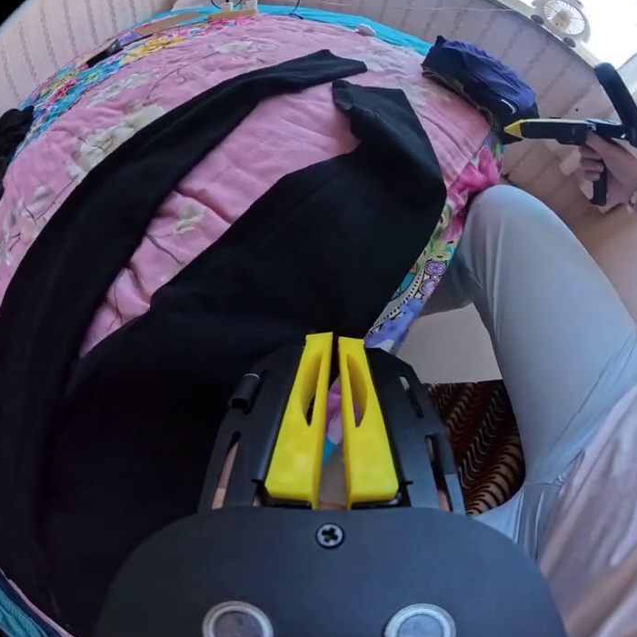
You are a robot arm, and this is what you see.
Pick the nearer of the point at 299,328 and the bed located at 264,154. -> The point at 299,328
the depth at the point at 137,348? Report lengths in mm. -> 161 millimeters
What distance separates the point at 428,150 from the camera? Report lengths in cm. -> 24.8 centimeters
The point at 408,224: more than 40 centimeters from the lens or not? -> Nope
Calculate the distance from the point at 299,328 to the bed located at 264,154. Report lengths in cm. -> 18.9 centimeters
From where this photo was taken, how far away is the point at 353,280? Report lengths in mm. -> 203 millimeters
